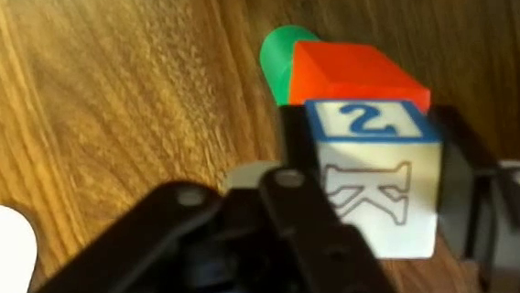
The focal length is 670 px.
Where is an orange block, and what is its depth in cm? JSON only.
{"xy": [343, 71], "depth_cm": 20.8}
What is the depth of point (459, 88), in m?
0.314
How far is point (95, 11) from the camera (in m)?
0.290
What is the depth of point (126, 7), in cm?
29.1
